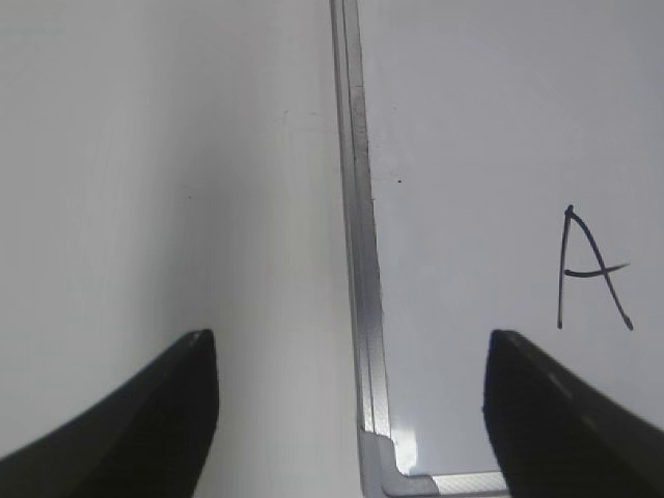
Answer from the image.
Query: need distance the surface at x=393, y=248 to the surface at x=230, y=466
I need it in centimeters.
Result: Looks like 17.0 centimeters.
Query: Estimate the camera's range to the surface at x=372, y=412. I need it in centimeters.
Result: 31.9 centimeters or so.
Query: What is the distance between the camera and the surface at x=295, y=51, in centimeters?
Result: Estimated at 37.4 centimeters.
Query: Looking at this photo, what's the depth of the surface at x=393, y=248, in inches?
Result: Its depth is about 13.5 inches.
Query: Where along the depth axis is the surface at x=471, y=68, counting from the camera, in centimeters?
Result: It's 37.4 centimeters away.
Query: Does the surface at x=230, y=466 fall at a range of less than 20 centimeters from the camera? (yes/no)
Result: No
